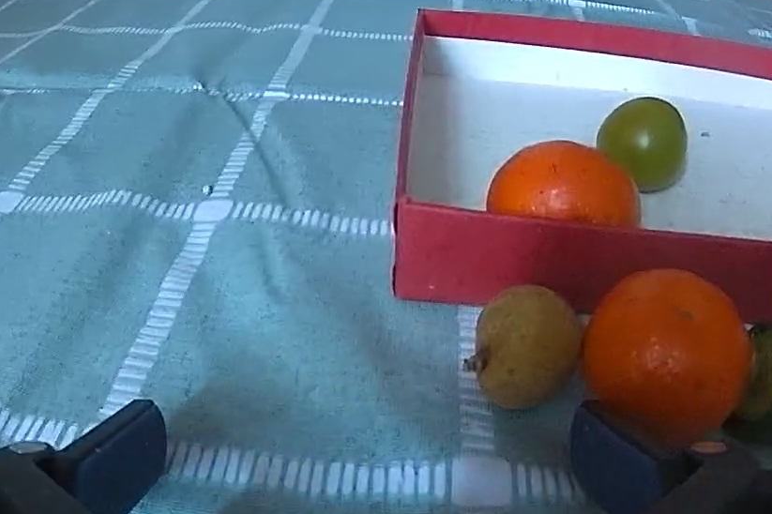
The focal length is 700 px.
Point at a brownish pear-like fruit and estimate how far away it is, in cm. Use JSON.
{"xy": [526, 345], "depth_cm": 16.0}
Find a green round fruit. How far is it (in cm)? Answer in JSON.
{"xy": [643, 143], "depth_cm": 24.3}
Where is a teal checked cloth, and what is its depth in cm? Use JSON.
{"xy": [15, 172], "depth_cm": 26.7}
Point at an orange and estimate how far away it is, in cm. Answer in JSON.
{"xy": [564, 186], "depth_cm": 18.8}
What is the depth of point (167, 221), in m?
0.238
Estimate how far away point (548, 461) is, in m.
0.155
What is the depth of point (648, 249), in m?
0.182
